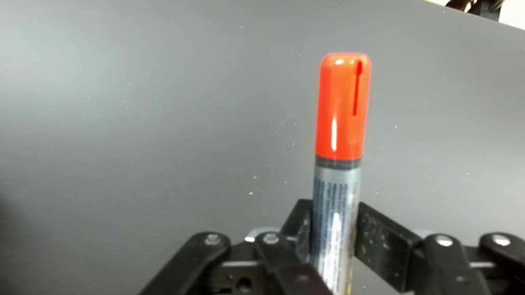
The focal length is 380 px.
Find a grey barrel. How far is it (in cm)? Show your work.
Position in the image: (335, 221)
Edges: (314, 174), (360, 178)
Size in the image = sqrt((360 - 314)^2 + (178 - 174)^2) = 46 px
Real size ≈ 1.7 cm
Depth = focal length * real size / size in the image = 380 * 1.7 / 46 = 14.0 cm
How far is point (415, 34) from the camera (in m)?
0.331
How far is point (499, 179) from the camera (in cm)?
30.7
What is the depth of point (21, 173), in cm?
28.4
